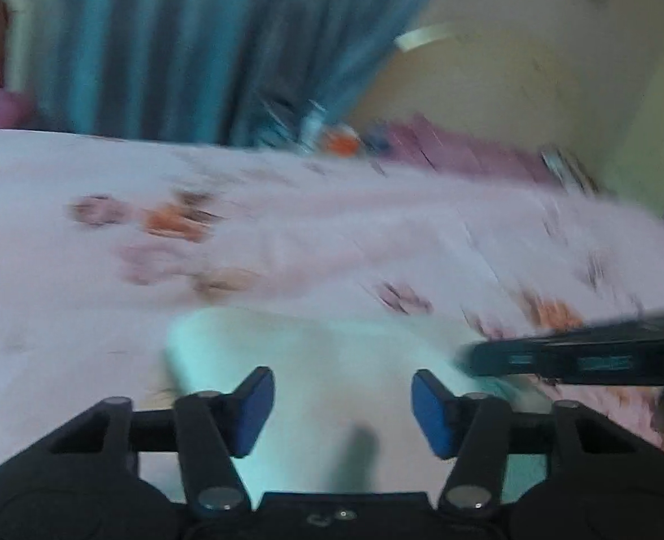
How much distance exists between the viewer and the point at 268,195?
41.5cm

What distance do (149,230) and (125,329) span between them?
10.4 cm

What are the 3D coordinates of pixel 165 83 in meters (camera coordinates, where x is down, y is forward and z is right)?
(-0.635, 1.258, -0.573)

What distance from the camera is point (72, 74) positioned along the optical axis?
1084 mm

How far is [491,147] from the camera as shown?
1.870 metres

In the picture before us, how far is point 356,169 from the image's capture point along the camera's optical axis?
0.523m

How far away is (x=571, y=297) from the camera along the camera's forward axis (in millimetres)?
465

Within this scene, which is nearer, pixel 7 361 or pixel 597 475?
pixel 597 475

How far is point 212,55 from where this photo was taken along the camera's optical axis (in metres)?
1.244

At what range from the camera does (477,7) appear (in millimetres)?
1440

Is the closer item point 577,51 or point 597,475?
point 597,475

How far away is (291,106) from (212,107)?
29.7 cm

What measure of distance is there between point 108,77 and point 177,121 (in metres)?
0.313

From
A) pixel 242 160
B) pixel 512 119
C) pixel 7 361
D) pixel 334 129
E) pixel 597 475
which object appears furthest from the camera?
pixel 512 119

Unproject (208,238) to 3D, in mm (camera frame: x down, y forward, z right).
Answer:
(-26, 336, -102)

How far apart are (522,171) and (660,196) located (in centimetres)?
126.6

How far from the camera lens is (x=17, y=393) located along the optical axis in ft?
0.612

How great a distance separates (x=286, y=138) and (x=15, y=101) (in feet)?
3.288

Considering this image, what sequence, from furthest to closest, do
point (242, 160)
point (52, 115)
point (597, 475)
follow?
point (52, 115) → point (242, 160) → point (597, 475)

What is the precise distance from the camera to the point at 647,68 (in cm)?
196.0

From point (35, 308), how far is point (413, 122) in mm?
1701

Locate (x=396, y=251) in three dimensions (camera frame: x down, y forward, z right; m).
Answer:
(-0.018, 0.408, 0.063)

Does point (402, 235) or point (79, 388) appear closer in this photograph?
point (79, 388)
